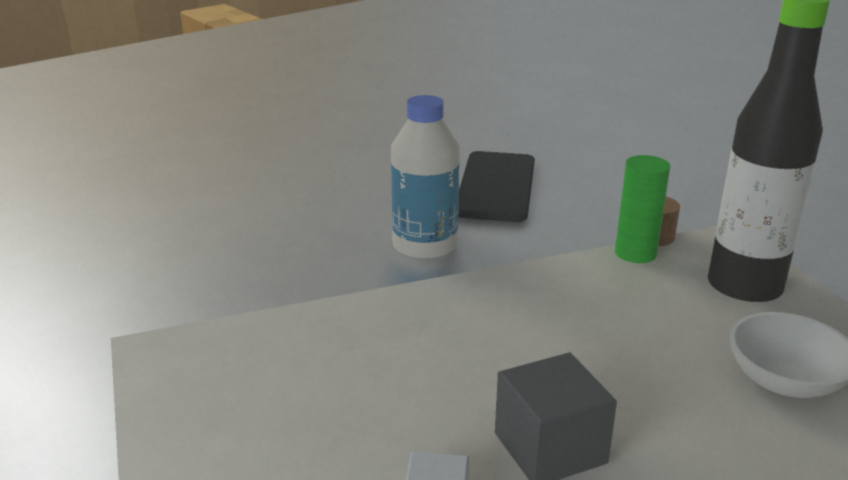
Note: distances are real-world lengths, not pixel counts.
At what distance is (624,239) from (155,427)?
0.40 metres

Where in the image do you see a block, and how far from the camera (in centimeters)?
(554, 417), 48.2 centimeters

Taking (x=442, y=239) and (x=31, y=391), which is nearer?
(x=31, y=391)

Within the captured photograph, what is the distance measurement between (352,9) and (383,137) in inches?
23.03

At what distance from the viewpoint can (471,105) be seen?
1.07 m

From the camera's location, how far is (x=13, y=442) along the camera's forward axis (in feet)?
1.76

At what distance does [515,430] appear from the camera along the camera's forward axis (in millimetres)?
511

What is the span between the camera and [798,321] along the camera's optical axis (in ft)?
2.01

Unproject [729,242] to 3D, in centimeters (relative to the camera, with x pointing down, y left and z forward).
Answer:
(0.2, -23.8, 66.7)

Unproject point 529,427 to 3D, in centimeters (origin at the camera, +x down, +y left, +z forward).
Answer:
(10.8, -6.1, 49.2)

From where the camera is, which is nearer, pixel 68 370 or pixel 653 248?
pixel 68 370

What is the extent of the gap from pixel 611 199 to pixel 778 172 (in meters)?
0.23

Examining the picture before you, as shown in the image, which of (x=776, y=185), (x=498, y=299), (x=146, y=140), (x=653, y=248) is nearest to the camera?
(x=776, y=185)

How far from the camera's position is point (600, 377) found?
59.4 cm

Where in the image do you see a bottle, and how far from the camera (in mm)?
(425, 182), 704 mm

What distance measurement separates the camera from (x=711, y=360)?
61.1 centimetres

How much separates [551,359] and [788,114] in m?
0.26

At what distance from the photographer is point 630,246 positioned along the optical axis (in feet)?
2.38

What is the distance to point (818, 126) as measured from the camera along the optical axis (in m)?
0.62
